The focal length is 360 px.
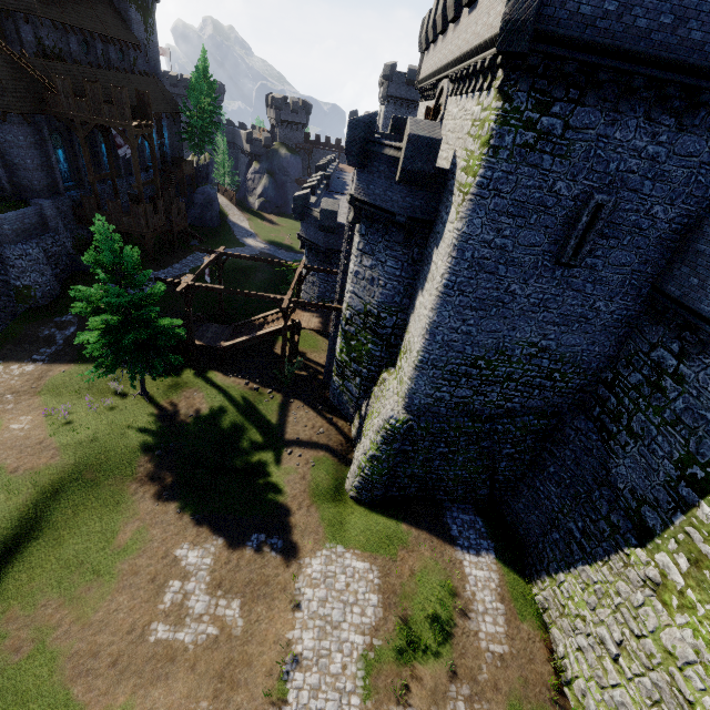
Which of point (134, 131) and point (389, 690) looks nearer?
point (389, 690)

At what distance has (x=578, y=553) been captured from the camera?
14750 mm

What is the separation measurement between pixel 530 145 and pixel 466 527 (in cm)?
1695

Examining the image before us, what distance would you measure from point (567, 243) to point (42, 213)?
3586 cm

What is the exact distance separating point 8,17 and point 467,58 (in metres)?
39.0

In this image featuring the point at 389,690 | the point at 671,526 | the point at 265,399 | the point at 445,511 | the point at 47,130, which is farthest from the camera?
the point at 47,130

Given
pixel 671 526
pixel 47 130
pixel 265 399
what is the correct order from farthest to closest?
pixel 47 130
pixel 265 399
pixel 671 526

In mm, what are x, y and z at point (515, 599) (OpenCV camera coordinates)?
(7109, 10847, 15742)

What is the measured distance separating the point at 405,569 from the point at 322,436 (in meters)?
8.82

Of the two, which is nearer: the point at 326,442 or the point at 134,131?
the point at 326,442

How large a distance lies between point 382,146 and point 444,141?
3.30 meters

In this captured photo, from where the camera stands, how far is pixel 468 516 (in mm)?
18766

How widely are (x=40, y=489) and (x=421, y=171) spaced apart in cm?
2263

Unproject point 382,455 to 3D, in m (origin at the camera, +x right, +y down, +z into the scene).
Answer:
(1.35, 5.00, 17.69)

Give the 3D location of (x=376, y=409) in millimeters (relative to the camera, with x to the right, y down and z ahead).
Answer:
(1214, 3082, 19922)

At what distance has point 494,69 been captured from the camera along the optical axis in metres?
11.0

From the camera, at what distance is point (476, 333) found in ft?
48.4

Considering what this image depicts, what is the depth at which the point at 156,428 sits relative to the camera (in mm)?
20750

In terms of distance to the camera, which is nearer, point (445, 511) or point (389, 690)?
point (389, 690)

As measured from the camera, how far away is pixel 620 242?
493 inches

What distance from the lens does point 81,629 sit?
44.3 feet

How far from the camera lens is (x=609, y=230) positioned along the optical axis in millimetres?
12305

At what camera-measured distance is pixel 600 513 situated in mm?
14344
